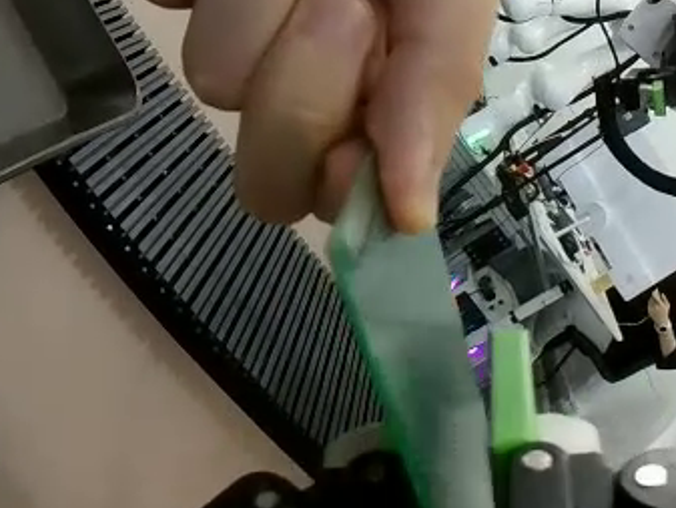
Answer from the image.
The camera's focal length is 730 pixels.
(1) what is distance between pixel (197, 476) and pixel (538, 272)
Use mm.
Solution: roughly 2391 millimeters
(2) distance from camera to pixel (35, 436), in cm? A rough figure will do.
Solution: Around 31 centimeters.
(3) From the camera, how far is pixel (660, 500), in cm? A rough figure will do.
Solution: The camera is 9 centimeters from pixel (660, 500).
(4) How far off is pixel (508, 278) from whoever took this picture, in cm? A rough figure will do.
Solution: I'd estimate 272 centimeters.
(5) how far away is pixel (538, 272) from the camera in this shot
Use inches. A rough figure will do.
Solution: 104 inches from the camera.
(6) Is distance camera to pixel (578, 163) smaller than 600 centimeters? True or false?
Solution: True.
